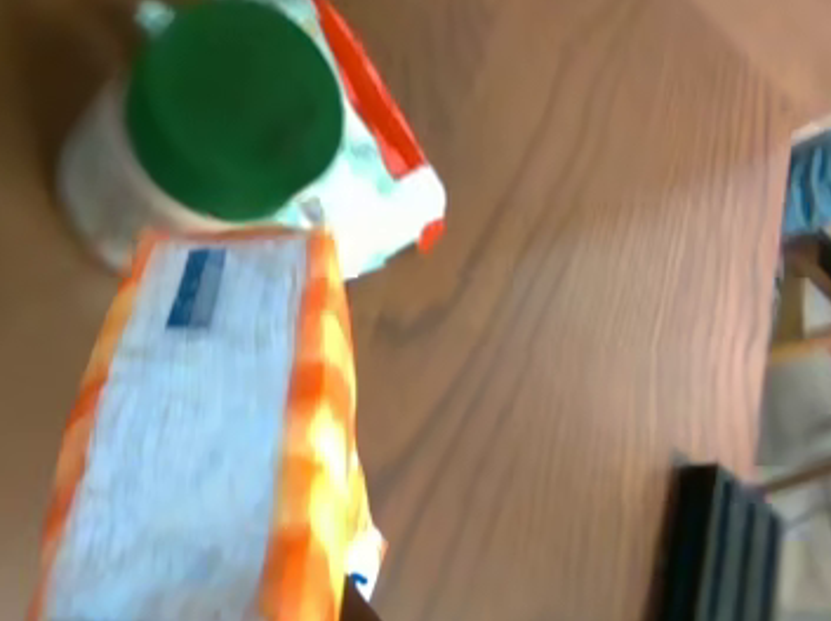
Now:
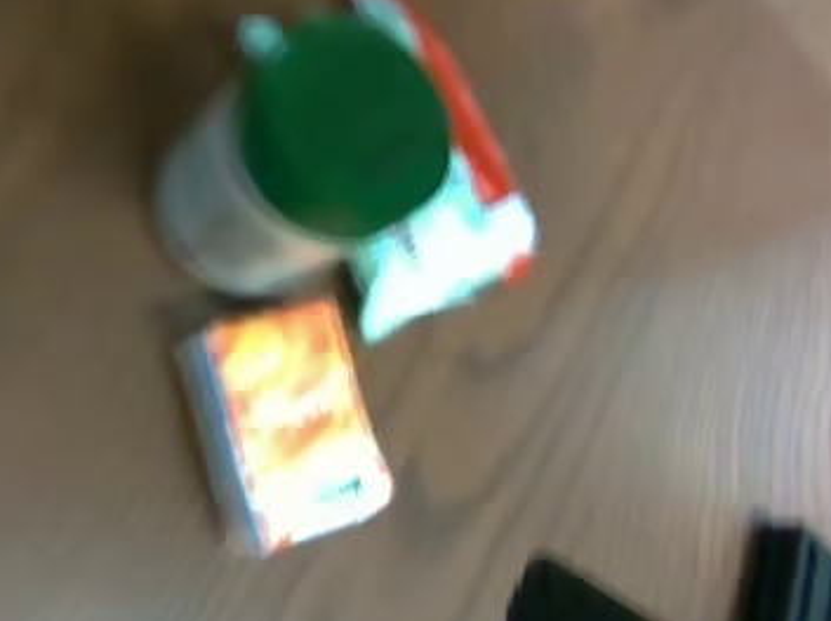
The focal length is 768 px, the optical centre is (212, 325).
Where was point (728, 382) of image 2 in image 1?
[644, 330]
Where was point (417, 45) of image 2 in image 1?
[315, 21]
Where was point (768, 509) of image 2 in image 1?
[687, 449]
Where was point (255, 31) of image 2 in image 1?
[150, 14]
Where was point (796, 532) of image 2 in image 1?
[712, 468]
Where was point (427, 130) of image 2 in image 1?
[322, 106]
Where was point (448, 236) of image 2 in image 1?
[359, 208]
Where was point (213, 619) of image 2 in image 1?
hidden
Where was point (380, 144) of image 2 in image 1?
[268, 119]
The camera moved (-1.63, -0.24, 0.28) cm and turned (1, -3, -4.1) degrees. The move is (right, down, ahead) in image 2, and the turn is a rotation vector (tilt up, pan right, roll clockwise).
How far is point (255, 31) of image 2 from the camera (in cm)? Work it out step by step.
Match in image 1: (150, 14)
Lens distortion: small
Corrected for the turn = (150, 14) rotated by (-1, 3, 4.1) degrees = (212, 28)
Parallax in x = 212 - 255 = -43 px
Pixels from centre = 212 - 212 = 0 px
Depth = (focal length * move right - pixels from centre * move ahead) / parallax = (768 * (-1.63) - 0 * 0.28) / (-43) = (-1251.84 - 0) / (-43) = -1251.84 / (-43) = 29.1 cm
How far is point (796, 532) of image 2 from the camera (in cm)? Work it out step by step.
Match in image 1: (712, 468)
Lens distortion: too large to triangulate
Depth by eye ≈ 38.0 cm
